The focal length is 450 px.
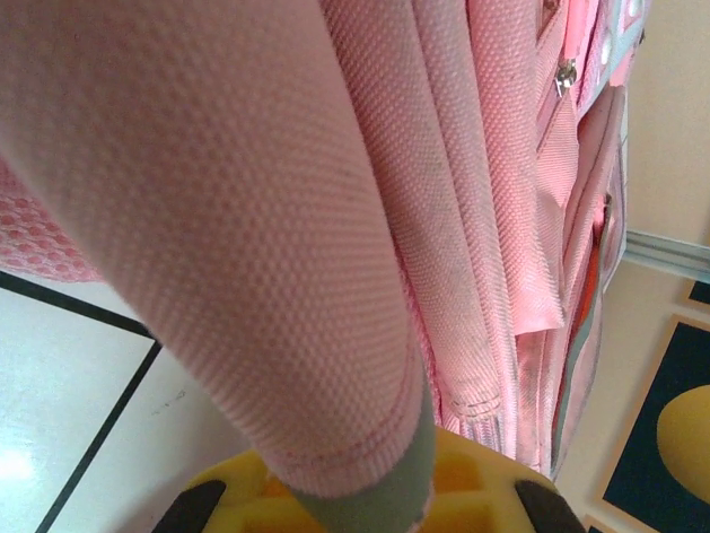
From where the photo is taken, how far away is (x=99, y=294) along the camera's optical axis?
13.1 centimetres

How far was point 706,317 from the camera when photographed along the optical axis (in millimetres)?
709

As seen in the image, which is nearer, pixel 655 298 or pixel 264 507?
pixel 264 507

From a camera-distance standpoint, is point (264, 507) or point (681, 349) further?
point (681, 349)

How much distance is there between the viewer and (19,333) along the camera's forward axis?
119mm

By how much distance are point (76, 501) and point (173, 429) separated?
0.118 ft

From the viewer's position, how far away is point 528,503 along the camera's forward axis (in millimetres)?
58

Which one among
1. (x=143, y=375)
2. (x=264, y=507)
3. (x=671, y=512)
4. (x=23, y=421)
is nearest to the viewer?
(x=264, y=507)

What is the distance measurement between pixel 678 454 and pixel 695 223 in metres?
0.346

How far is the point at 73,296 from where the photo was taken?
126 mm

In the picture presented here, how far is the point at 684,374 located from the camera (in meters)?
0.692

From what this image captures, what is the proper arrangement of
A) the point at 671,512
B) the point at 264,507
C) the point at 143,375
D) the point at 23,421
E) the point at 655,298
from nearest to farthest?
the point at 264,507 < the point at 23,421 < the point at 143,375 < the point at 671,512 < the point at 655,298

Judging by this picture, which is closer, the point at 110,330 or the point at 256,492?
the point at 256,492

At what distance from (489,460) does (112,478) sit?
14.3 cm

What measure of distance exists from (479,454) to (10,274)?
0.393ft

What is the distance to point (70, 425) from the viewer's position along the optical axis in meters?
0.137

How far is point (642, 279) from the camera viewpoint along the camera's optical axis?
2.528ft

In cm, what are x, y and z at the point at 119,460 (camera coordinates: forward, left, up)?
(15.4, 8.3, -6.8)

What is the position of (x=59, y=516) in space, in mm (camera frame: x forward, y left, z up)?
(144, 97, -82)

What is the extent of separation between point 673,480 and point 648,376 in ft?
0.494

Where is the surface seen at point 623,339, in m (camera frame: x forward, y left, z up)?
(0.747, -0.452, -0.123)

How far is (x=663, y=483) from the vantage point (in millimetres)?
652
